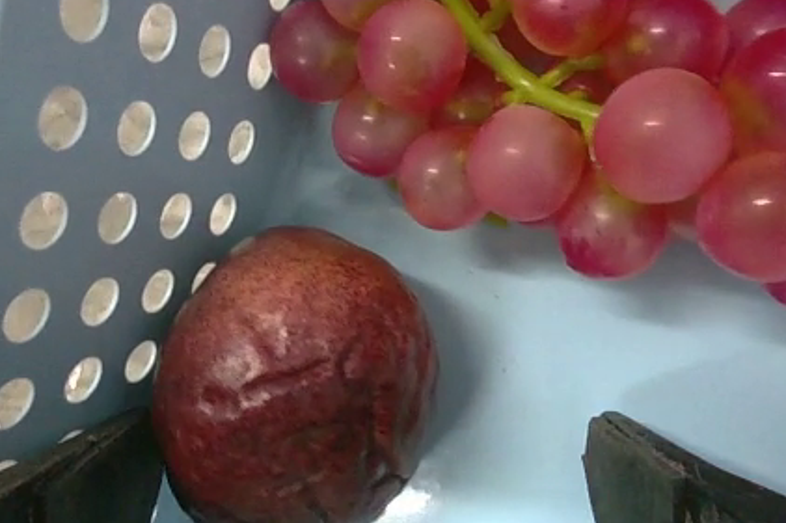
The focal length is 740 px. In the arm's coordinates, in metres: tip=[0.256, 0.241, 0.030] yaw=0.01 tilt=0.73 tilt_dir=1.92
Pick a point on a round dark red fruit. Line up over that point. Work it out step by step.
Round dark red fruit: at (298, 360)
Going straight down, the gripper lands at: (386, 418)
Error right in the image ~ -0.007 m
Error up in the image ~ 0.017 m
Image right, in the arm's axes = (cos(yaw), sin(yaw)) = (cos(0.01), sin(0.01)) = (1.000, 0.010)
Image up, in the arm's axes = (-sin(yaw), cos(yaw)) = (-0.010, 1.000)
Move = error right * image right + error up * image up = -0.007 * (1.000, 0.010) + 0.017 * (-0.010, 1.000) = (-0.007, 0.017) m
Target = tip + move = (0.256, 0.241) + (-0.007, 0.017) = (0.249, 0.258) m
Distance to move = sqrt((-0.007)**2 + 0.017**2) = 0.018 m
Lined up already (within 0.02 m)? 0.018 < 0.02, so yes
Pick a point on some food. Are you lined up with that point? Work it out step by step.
Food: at (563, 93)
Going straight down, the gripper lands at: (386, 418)
Error right in the image ~ 0.033 m
Error up in the image ~ 0.062 m
Image right, in the arm's axes = (cos(yaw), sin(yaw)) = (cos(0.01), sin(0.01)) = (1.000, 0.010)
Image up, in the arm's axes = (-sin(yaw), cos(yaw)) = (-0.010, 1.000)
Move = error right * image right + error up * image up = 0.033 * (1.000, 0.010) + 0.062 * (-0.010, 1.000) = (0.032, 0.062) m
Target = tip + move = (0.256, 0.241) + (0.032, 0.062) = (0.288, 0.303) m
Distance to move = sqrt(0.032**2 + 0.062**2) = 0.070 m
Lined up (within 0.02 m)? 0.070 >= 0.02, so no
